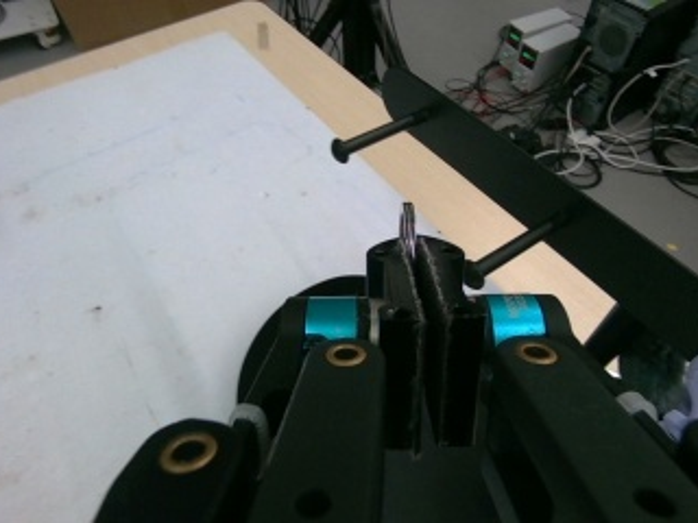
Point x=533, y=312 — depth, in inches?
It's roughly 3.3 inches from the lens.
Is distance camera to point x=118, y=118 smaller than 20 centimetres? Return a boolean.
false
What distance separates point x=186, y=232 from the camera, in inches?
I'd say 15.3 inches.
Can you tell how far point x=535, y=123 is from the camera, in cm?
Around 147.0 centimetres.
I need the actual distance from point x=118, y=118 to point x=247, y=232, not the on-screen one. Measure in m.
approx 0.212 metres
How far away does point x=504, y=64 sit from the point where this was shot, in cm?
I'd say 161.9 centimetres.
